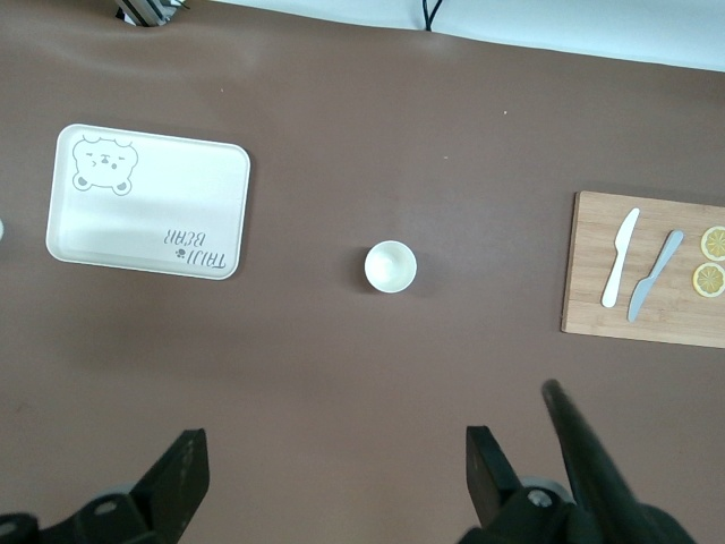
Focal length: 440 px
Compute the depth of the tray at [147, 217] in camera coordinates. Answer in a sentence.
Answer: The depth of the tray at [147, 217] is 71.2 cm.
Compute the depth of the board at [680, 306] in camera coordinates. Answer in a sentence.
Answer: The camera sees the board at [680, 306] at a depth of 73.8 cm.
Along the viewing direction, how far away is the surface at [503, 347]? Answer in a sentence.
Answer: The surface at [503, 347] sits 74.0 cm from the camera.
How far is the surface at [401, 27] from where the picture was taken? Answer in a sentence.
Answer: The z-distance from the camera to the surface at [401, 27] is 73.1 cm.
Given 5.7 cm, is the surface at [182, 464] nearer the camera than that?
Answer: No
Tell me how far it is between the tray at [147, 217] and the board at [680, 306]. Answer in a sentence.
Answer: A straight line from the tray at [147, 217] to the board at [680, 306] would be 90.3 cm long.
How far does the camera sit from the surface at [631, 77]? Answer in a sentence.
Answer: The estimated depth of the surface at [631, 77] from the camera is 74.3 cm.
